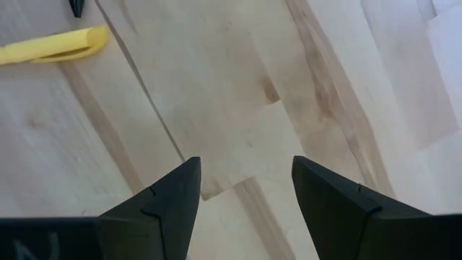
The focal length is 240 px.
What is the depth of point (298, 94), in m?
0.180
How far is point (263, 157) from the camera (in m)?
0.183
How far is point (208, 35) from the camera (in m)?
0.167
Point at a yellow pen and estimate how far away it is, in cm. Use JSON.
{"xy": [54, 45], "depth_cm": 15.0}
